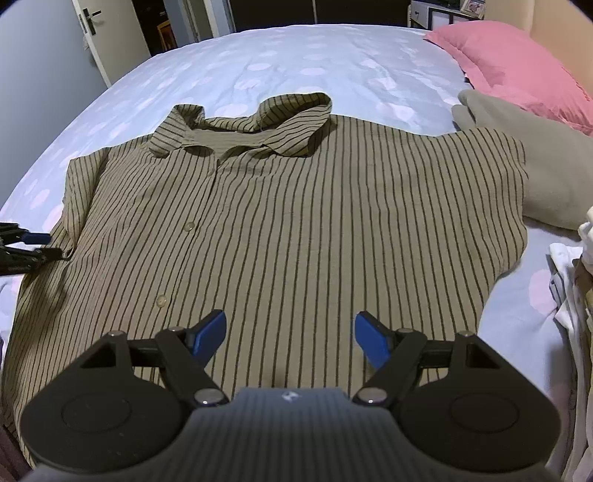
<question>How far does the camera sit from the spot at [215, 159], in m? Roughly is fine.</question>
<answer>about 0.38m</answer>
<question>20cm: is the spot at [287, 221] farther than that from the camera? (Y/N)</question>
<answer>Y</answer>
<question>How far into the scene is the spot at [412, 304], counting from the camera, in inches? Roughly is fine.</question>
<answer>about 9in</answer>
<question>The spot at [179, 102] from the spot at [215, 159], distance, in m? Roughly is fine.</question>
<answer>about 0.34m</answer>
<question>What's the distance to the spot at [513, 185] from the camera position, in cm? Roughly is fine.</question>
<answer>about 25cm</answer>
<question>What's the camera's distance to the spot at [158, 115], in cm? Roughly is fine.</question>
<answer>about 54cm</answer>
